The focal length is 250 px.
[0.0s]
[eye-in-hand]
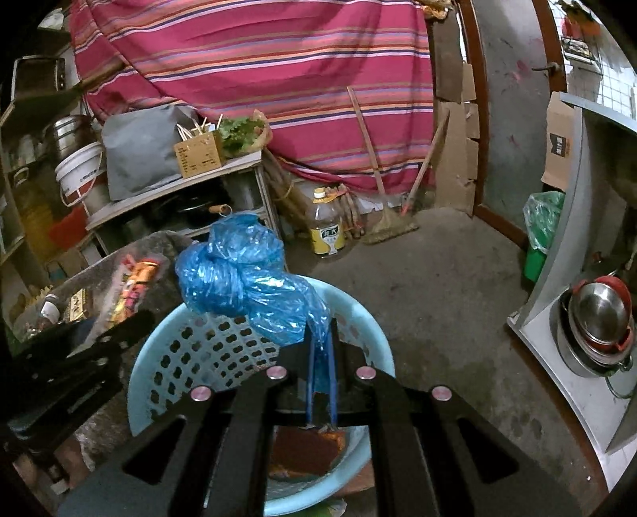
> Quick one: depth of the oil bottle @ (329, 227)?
The oil bottle @ (329, 227) appears at a camera distance of 106.2 centimetres.
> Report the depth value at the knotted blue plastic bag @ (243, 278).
The knotted blue plastic bag @ (243, 278) has a depth from the camera of 13.1 centimetres.
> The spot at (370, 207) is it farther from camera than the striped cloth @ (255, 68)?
Yes.
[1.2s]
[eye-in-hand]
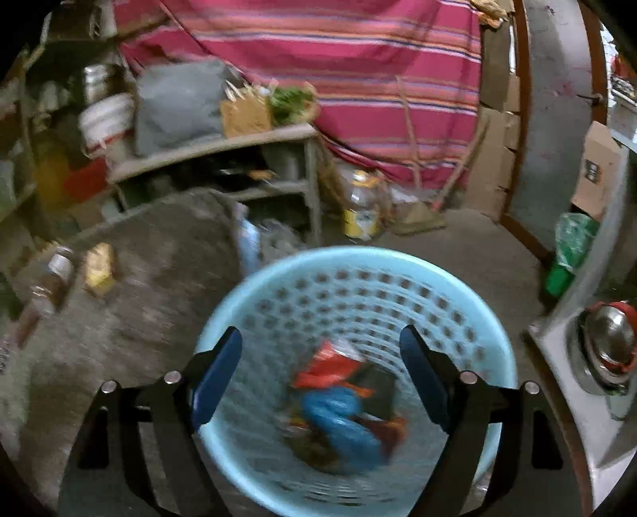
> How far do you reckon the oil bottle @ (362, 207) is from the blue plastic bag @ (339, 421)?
A string stretched from the oil bottle @ (362, 207) to the blue plastic bag @ (339, 421) would measure 91.1 centimetres.
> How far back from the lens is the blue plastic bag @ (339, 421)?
Relative to the camera, the blue plastic bag @ (339, 421) sits at a depth of 24.3 centimetres.
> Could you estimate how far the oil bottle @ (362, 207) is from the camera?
From the look of it, the oil bottle @ (362, 207) is 103.5 centimetres from the camera.
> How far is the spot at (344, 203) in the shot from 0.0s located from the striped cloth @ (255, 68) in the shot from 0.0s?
distance from the spot at (344, 203) in the shot from 0.0s to the striped cloth @ (255, 68) in the shot from 0.0s is roughly 78.4 centimetres
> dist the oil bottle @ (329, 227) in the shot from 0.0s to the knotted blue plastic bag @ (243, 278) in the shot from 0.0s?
From the oil bottle @ (329, 227) in the shot from 0.0s to the knotted blue plastic bag @ (243, 278) in the shot from 0.0s it is 94.8 centimetres.
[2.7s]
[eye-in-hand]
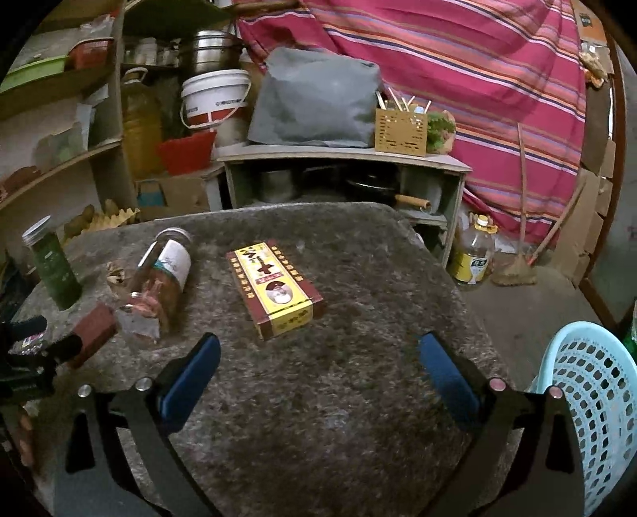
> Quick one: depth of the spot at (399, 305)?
Relative to the camera, the spot at (399, 305) sits at a depth of 21.4 centimetres.
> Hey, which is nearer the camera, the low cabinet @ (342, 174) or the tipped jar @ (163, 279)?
Between the low cabinet @ (342, 174) and the tipped jar @ (163, 279), the one closer to the camera is the tipped jar.
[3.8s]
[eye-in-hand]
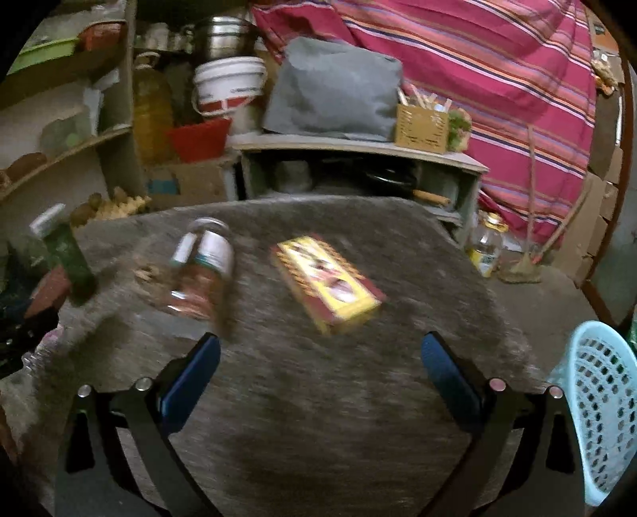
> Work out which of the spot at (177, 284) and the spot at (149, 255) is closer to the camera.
Between the spot at (177, 284) and the spot at (149, 255), the one that comes first in depth is the spot at (177, 284).
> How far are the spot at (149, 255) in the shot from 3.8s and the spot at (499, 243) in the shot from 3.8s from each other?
The real-world distance between the spot at (149, 255) in the shot from 3.8s and the spot at (499, 243) in the shot from 3.8s is approximately 119.2 centimetres.
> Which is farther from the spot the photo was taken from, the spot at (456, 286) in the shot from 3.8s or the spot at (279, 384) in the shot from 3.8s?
Depth comparison of the spot at (456, 286) in the shot from 3.8s and the spot at (279, 384) in the shot from 3.8s: the farther is the spot at (456, 286) in the shot from 3.8s.
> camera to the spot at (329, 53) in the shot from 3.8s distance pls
The spot at (329, 53) in the shot from 3.8s appears at a camera distance of 56.6 centimetres.
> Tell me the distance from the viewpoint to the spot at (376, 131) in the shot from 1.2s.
Looking through the camera, the spot at (376, 131) in the shot from 1.2s is about 106.9 centimetres away.
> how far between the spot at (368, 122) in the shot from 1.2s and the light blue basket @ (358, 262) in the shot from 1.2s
The vector from the spot at (368, 122) in the shot from 1.2s to the light blue basket @ (358, 262) in the shot from 1.2s has a length of 104.8 centimetres.
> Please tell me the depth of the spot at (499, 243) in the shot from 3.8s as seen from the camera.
In camera coordinates, the spot at (499, 243) in the shot from 3.8s has a depth of 87.4 centimetres.
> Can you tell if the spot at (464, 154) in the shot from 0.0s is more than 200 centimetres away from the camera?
No.
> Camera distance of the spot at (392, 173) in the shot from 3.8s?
The estimated depth of the spot at (392, 173) in the shot from 3.8s from the camera is 72.3 centimetres.
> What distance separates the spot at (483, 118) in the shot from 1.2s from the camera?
Measured from the camera, the spot at (483, 118) in the shot from 1.2s is 101.5 centimetres away.
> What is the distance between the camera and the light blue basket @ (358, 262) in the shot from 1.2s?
The light blue basket @ (358, 262) in the shot from 1.2s appears at a camera distance of 25.9 centimetres.
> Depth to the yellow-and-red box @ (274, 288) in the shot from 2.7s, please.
The range from the camera to the yellow-and-red box @ (274, 288) in the shot from 2.7s is 21.4 centimetres.
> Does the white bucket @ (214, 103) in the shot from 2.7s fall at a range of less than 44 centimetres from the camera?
No.
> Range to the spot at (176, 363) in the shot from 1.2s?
The depth of the spot at (176, 363) in the shot from 1.2s is 16.2 centimetres.
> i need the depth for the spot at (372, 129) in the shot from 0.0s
The spot at (372, 129) in the shot from 0.0s appears at a camera distance of 112.6 centimetres.
